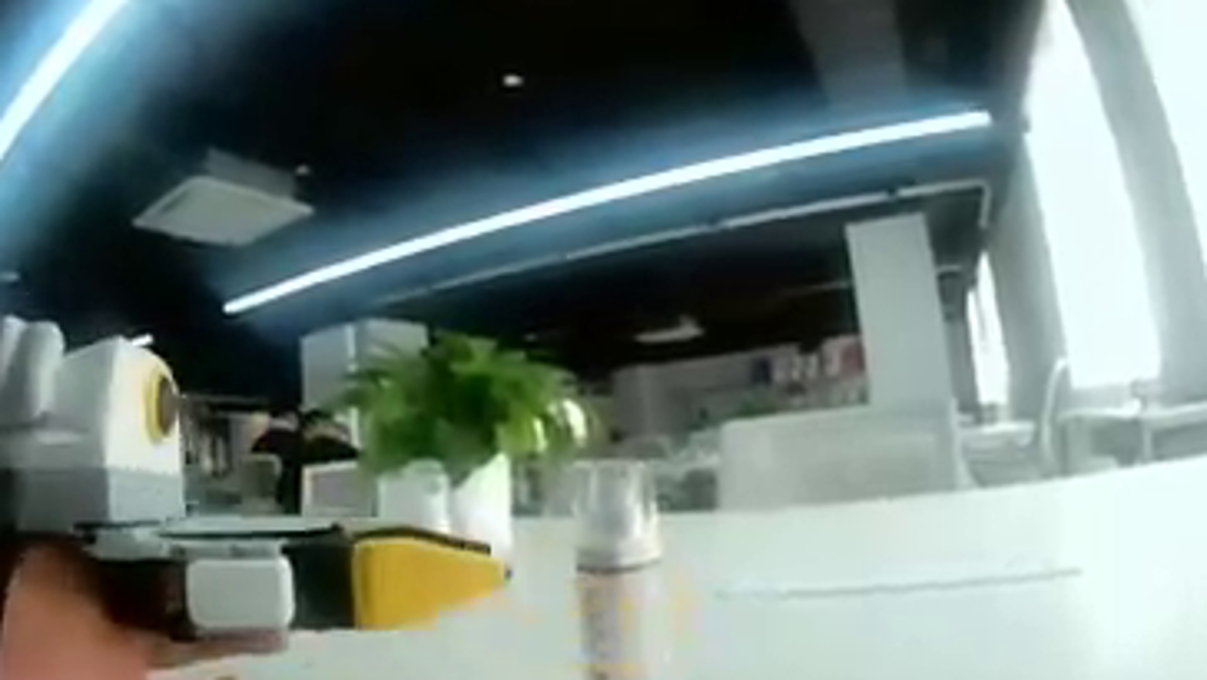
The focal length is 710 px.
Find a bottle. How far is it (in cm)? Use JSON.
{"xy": [618, 512], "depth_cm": 26.4}
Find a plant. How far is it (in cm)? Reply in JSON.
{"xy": [455, 403], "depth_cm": 94.5}
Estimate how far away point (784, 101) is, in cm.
343.8
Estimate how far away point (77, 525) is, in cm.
17.4
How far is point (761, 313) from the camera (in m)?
5.410
